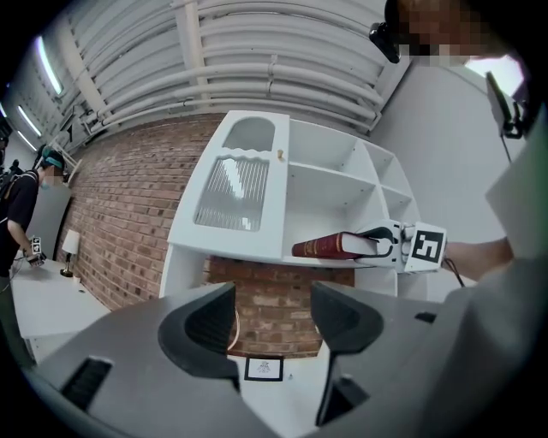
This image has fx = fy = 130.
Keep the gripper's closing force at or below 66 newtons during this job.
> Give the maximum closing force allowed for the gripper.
66 newtons
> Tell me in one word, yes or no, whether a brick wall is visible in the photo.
Yes
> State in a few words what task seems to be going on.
Handling a book at a shelf
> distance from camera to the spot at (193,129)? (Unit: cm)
approx. 91.2 centimetres
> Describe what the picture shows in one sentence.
A fisheye view shows a gripper with a black-and-white marker at a dark red book on a white wall cabinet, with a brick wall behind and another person at the left.
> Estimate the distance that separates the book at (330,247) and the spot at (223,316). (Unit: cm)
approx. 24.5 centimetres
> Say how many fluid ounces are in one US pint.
16 fluid ounces
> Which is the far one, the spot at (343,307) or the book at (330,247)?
the book at (330,247)
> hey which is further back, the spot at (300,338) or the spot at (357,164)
the spot at (357,164)
